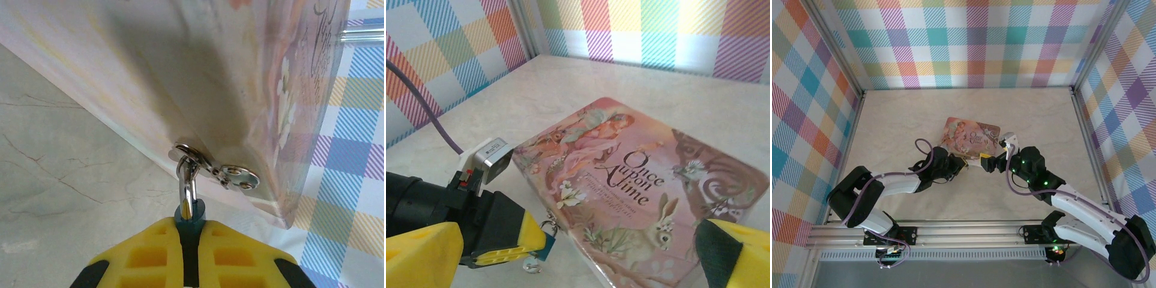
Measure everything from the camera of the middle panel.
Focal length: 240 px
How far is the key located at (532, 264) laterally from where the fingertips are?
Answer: Maybe 56 millimeters left.
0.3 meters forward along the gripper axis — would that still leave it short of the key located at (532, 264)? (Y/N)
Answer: N
